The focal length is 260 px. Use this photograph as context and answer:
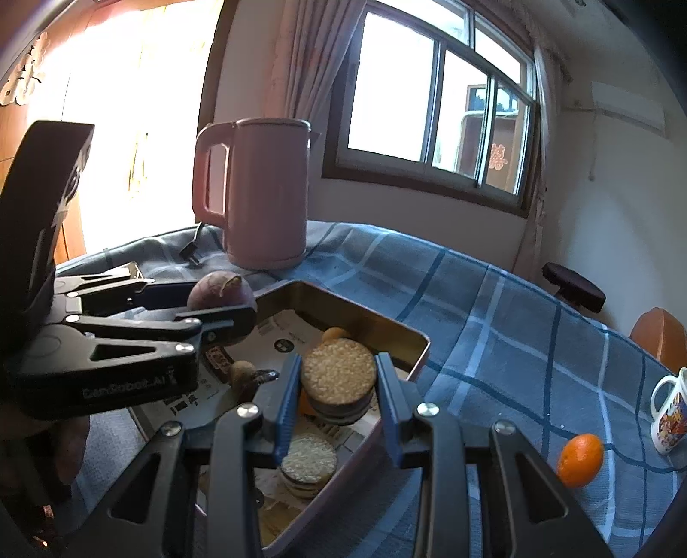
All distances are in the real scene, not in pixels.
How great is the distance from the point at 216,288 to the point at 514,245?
2.42 m

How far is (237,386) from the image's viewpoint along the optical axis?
0.17 m

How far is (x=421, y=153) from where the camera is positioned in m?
1.30

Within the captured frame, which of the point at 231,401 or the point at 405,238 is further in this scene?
the point at 405,238

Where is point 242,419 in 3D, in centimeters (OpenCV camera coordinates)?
(-2.9, 3.9, 7.2)

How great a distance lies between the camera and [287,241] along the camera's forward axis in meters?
0.39

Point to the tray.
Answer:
[418, 343]

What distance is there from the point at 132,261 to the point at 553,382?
2.037ft

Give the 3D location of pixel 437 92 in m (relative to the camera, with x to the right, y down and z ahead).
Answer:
(0.583, -1.148, 1.085)

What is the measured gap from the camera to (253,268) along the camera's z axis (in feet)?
1.26

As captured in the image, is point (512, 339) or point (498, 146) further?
point (498, 146)

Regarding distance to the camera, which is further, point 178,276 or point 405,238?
point 405,238

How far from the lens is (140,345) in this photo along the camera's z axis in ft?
0.25

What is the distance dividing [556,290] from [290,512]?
2324 millimetres

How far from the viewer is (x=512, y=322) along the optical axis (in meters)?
0.29

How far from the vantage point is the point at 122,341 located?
7.3 centimetres

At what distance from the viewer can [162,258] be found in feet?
1.18

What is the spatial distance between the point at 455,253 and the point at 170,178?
3.649 feet
